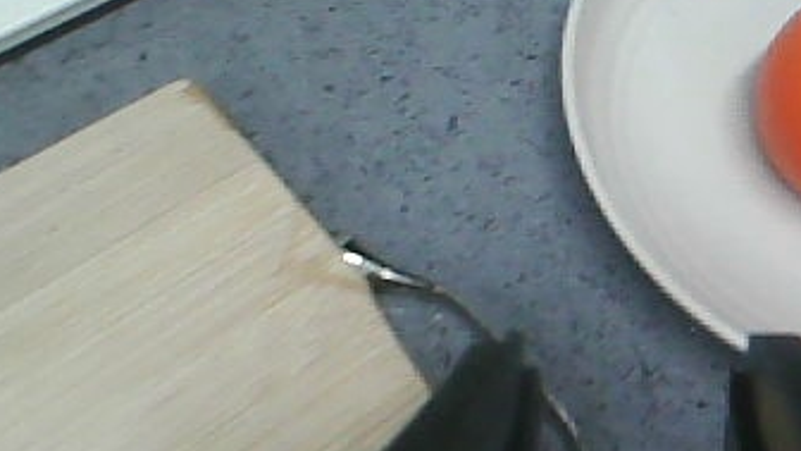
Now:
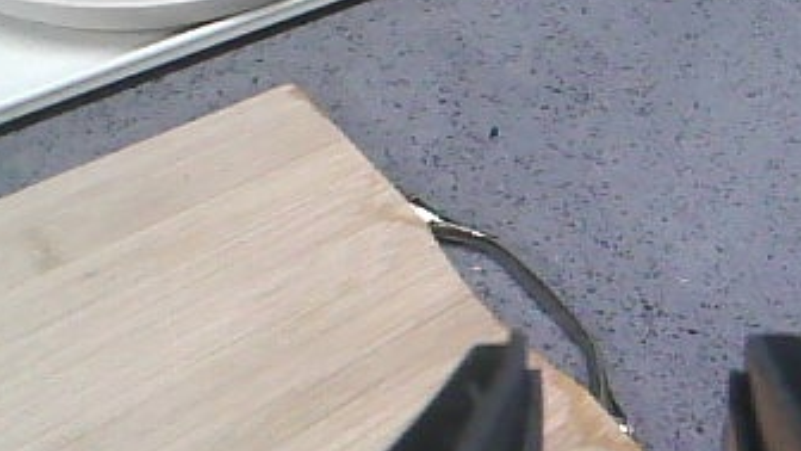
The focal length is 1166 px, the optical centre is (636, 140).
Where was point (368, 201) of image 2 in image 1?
[290, 255]
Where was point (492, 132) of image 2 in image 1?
[449, 123]
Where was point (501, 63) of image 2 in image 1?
[460, 16]
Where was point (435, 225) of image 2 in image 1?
[376, 280]
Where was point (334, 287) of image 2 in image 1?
[249, 388]
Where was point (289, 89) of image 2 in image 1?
[182, 88]
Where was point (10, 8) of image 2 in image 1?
out of view
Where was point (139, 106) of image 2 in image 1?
out of view
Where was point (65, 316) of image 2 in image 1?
out of view
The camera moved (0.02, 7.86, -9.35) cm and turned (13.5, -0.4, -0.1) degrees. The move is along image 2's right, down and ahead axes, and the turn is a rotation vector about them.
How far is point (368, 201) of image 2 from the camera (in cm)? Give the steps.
Same point in image 1: (290, 255)
Lens distortion: small
Corrected for the turn = (290, 255) rotated by (-13.5, 0.4, 0.1) degrees = (280, 543)
Disparity in y = 543 - 201 = 342 px
Pixels from centre = 543 - 140 = 403 px
Depth = (focal length * move down - pixels from centre * move ahead) / disparity = (1166 * 7.86 - 403 * (-9.35)) / 342 = (9164.76 - (-3768.05)) / 342 = 12932.81 / 342 = 37.8 cm
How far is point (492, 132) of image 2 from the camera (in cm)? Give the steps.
Same point in image 1: (449, 123)
Lens distortion: small
Corrected for the turn = (449, 123) rotated by (-13.5, 0.4, 0.1) degrees = (453, 402)
Disparity in y = 402 - 132 = 270 px
Pixels from centre = 402 - 140 = 262 px
Depth = (focal length * move down - pixels from centre * move ahead) / disparity = (1166 * 7.86 - 262 * (-9.35)) / 270 = (9164.76 - (-2449.7)) / 270 = 11614.46 / 270 = 43.0 cm
